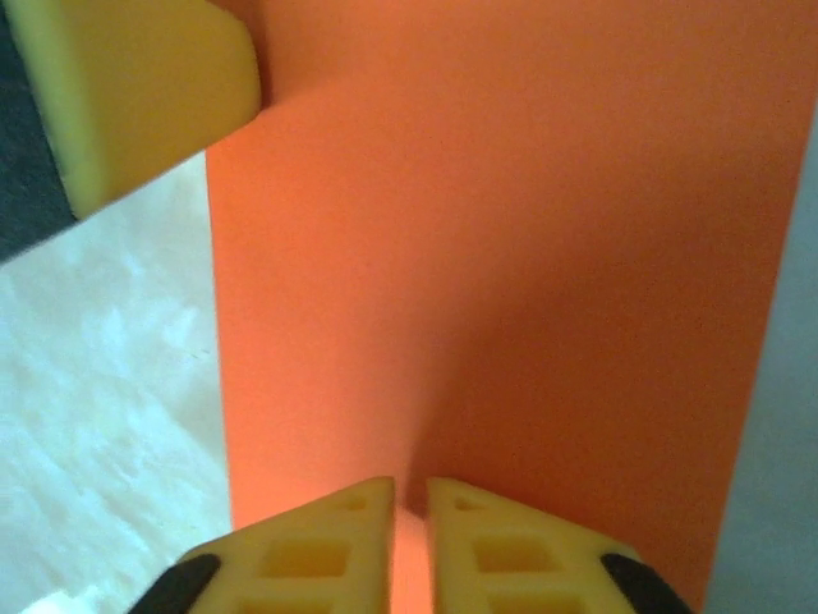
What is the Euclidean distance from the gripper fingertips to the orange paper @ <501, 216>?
About 0.054 meters straight-line.
